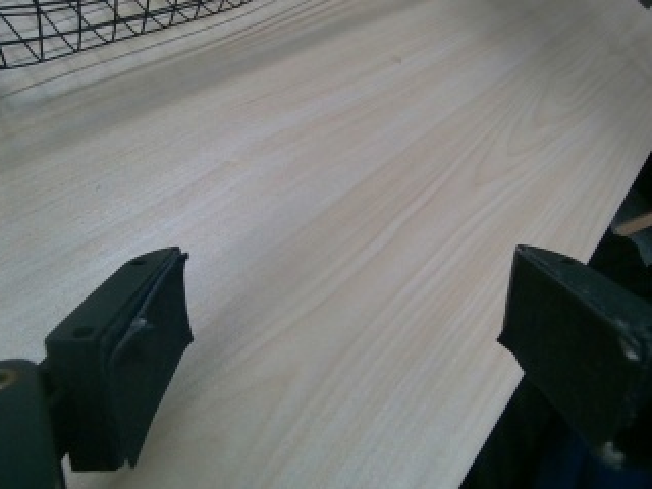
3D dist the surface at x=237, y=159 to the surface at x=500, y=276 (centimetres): 13.1
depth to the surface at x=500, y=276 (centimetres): 21.0
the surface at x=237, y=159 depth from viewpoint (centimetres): 17.6
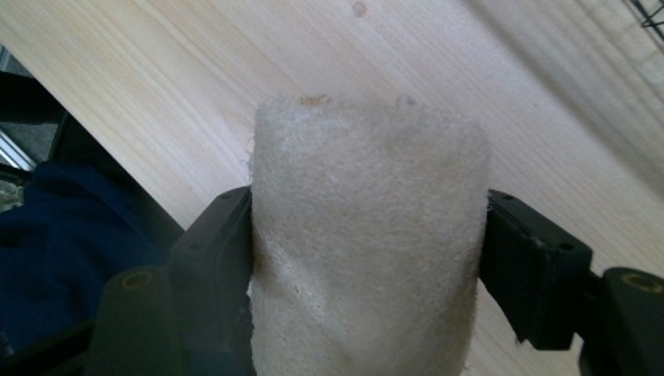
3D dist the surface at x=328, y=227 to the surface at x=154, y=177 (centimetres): 16.2
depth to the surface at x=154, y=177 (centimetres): 19.6
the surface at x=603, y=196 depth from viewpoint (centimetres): 13.7
